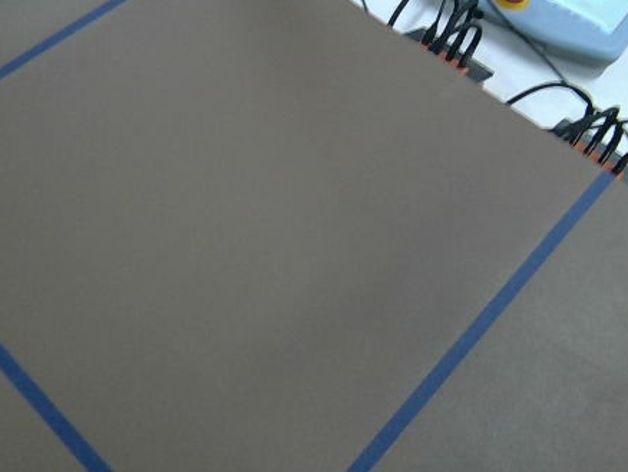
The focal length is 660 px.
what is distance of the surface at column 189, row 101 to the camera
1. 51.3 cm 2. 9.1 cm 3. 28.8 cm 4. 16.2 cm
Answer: 1. 51.3 cm
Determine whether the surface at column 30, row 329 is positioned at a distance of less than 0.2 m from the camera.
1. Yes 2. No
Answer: 2. No
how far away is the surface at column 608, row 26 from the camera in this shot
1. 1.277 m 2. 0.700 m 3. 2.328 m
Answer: 2. 0.700 m
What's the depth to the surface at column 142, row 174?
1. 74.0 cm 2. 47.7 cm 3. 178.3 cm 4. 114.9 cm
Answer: 2. 47.7 cm
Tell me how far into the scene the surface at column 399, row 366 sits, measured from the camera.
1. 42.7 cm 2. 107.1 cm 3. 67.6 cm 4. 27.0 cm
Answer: 1. 42.7 cm
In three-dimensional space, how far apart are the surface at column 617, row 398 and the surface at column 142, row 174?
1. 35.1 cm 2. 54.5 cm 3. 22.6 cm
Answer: 1. 35.1 cm
